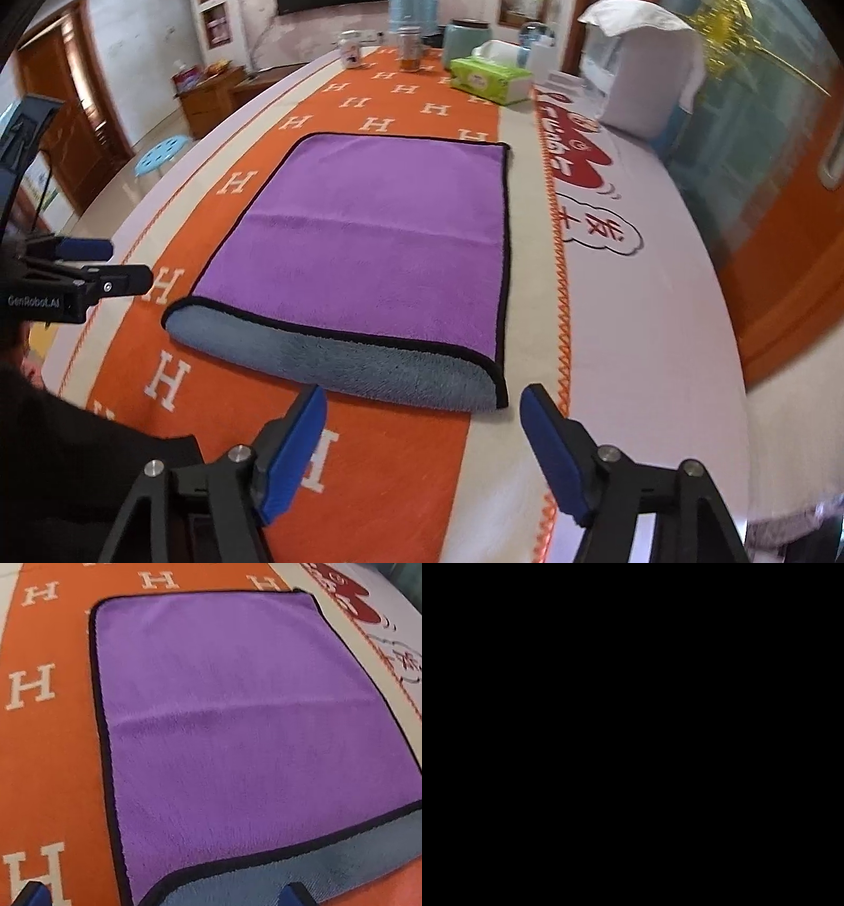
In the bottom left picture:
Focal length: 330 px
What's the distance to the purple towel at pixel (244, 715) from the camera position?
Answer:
roughly 27.2cm
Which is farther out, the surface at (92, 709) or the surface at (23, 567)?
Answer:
the surface at (23, 567)
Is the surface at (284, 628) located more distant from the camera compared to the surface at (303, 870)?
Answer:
yes
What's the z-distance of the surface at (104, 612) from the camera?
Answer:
roughly 32.2cm
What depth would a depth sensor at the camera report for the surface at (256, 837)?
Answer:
roughly 21.3cm
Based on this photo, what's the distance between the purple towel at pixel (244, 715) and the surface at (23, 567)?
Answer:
roughly 40.8cm
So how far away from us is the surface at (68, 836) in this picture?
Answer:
roughly 19.4cm
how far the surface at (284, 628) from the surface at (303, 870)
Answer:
roughly 26.6cm
